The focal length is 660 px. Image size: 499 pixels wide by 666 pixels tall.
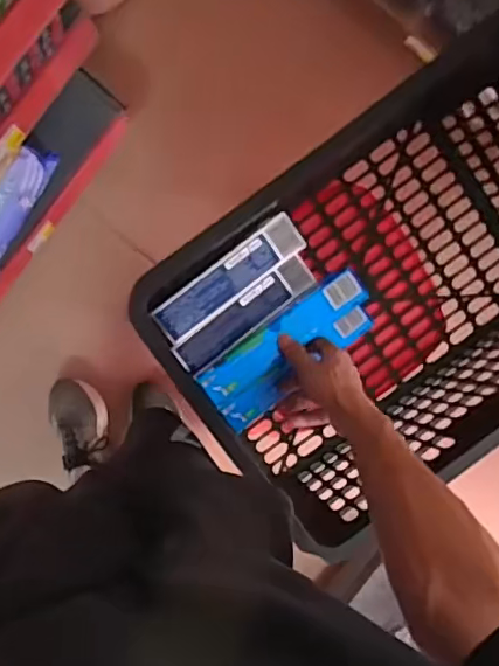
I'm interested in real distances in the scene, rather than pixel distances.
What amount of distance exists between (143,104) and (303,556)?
3.119 ft

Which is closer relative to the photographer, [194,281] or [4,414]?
[194,281]

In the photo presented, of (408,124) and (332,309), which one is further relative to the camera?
(408,124)

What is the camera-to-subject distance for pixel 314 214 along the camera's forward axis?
915 millimetres

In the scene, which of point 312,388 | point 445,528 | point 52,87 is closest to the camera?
point 445,528

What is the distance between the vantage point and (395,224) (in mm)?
933

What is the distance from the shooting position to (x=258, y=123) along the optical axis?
138.2cm

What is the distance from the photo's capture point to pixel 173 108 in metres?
1.316

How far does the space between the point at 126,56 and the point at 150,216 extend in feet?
0.942

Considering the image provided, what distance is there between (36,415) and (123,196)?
0.472m

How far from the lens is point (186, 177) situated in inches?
54.37

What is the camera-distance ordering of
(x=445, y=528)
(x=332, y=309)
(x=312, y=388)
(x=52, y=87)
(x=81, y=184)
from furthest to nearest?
(x=81, y=184) → (x=52, y=87) → (x=332, y=309) → (x=312, y=388) → (x=445, y=528)

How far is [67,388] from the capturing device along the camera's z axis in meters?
1.240

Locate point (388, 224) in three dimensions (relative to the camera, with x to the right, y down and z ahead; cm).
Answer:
(18.0, -13.8, 93.1)

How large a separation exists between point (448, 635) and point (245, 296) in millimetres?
482

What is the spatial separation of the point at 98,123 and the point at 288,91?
39.9 centimetres

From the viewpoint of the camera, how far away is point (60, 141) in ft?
3.683

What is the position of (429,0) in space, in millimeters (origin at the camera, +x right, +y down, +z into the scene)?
(297, -554, 1253)

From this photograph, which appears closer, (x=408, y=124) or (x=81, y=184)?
(x=408, y=124)

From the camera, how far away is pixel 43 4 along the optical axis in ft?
2.317

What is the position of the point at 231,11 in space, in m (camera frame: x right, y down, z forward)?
(-0.039, -0.571, 1.287)

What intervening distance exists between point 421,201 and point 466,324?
17.6 cm

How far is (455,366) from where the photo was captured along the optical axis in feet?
2.992
